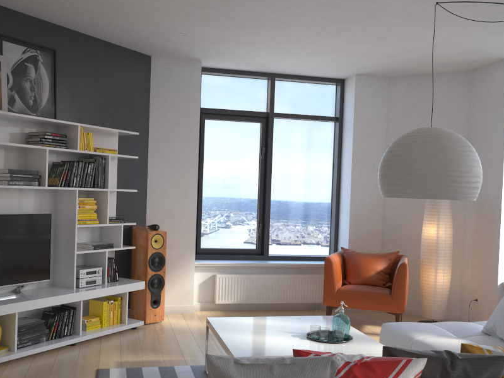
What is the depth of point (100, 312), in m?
5.606
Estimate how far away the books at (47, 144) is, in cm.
510.7
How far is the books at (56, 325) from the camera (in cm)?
511.8
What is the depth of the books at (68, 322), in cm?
525.6
